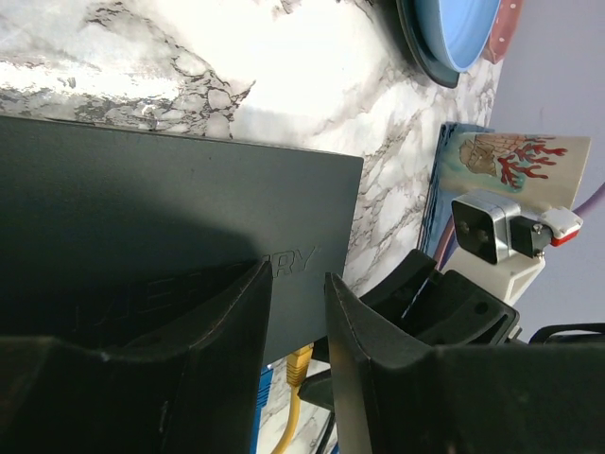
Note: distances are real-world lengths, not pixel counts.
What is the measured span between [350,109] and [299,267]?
124mm

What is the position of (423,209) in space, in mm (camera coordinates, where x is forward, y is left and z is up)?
(436, -139, 26)

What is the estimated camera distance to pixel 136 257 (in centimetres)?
10.8

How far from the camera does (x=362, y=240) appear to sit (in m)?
0.31

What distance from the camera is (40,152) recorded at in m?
0.08

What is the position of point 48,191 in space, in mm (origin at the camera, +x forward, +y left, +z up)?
(86, 60, 9)

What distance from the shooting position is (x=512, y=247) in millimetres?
234

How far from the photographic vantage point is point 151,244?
111 mm

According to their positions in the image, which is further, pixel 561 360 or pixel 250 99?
pixel 250 99

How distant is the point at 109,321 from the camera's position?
4.19 inches

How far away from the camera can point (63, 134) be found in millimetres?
85

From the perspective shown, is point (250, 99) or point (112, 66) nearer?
point (112, 66)

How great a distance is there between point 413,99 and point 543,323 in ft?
1.89

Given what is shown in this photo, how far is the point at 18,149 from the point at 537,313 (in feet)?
2.64

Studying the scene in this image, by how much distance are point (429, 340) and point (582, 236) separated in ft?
1.89

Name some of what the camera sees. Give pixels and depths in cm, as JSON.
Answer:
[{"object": "patterned mug", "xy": [515, 156], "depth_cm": 39.0}, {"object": "blue plate", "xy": [454, 33], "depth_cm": 32.1}, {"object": "dark blue mat", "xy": [439, 194], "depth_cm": 45.3}]

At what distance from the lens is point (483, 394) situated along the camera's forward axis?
0.03m

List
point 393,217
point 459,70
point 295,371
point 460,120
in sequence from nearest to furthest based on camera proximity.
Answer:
1. point 295,371
2. point 459,70
3. point 393,217
4. point 460,120
